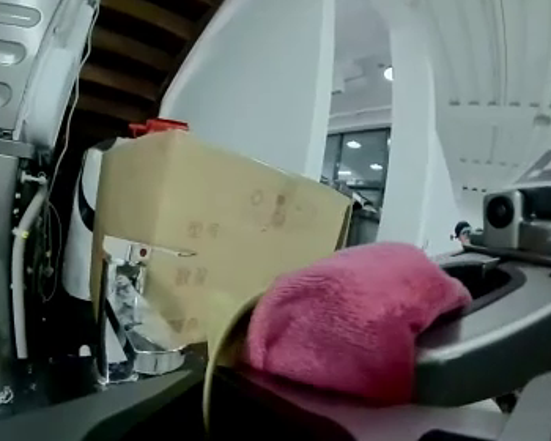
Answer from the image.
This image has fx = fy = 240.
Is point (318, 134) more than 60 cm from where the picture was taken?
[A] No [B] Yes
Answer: B
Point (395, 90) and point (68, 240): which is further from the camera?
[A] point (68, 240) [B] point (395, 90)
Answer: B
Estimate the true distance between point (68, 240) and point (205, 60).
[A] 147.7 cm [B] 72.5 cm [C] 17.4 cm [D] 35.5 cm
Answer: A
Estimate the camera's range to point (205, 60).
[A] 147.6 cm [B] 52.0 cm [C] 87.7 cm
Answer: A
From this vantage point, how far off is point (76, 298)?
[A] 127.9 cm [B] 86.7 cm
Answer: B
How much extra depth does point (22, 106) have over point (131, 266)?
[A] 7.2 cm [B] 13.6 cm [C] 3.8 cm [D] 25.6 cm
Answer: A
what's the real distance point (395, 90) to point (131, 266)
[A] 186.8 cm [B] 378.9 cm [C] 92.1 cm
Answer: A
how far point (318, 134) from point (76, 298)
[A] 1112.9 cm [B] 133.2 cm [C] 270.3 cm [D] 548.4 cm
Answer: B
